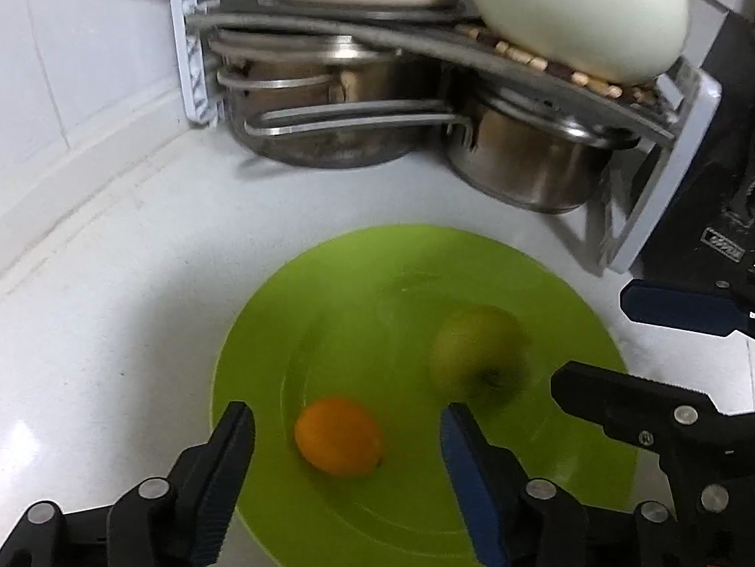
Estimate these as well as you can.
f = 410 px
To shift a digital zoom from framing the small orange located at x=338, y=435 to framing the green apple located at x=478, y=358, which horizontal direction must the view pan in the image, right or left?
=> Right
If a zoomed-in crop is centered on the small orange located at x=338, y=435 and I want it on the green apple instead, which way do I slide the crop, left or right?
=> Right
